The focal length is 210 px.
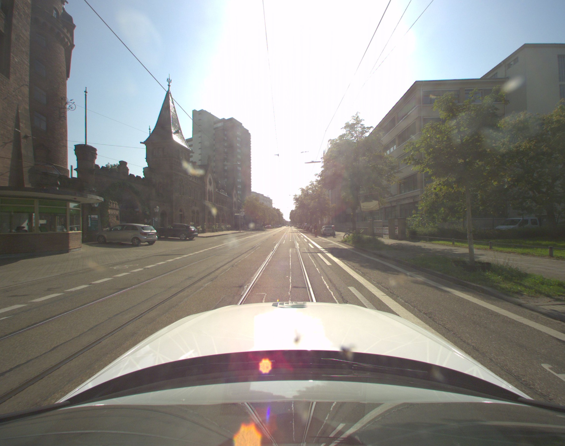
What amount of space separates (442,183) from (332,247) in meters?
7.45

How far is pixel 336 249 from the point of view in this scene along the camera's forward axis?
43.1ft

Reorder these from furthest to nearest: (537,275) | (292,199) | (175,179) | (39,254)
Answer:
(292,199) → (175,179) → (39,254) → (537,275)

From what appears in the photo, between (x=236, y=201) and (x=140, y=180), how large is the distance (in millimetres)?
34280

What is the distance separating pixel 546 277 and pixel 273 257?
8584 millimetres

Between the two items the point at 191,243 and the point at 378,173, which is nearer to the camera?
the point at 378,173

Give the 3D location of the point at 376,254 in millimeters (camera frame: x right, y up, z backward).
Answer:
(4617, -1687, -10868)

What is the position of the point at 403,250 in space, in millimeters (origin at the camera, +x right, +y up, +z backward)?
(6478, -1562, -11716)

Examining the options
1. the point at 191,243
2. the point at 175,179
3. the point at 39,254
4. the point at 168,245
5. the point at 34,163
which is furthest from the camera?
the point at 175,179

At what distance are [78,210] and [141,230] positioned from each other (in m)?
4.04

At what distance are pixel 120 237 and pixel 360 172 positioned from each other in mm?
18255

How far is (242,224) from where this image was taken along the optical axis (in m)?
52.7

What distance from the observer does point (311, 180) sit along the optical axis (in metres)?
55.5

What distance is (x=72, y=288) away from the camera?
220 inches

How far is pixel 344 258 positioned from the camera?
30.7 ft

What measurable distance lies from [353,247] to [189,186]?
84.0ft

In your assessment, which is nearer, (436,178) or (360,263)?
(436,178)

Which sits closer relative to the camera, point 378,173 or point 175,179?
point 378,173

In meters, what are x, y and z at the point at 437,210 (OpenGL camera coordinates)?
(11.57, 0.83, -16.16)

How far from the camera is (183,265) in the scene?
27.7ft

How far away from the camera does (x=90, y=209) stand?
660 inches

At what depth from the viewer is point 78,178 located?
16474 mm

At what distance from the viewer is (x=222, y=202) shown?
45794 millimetres
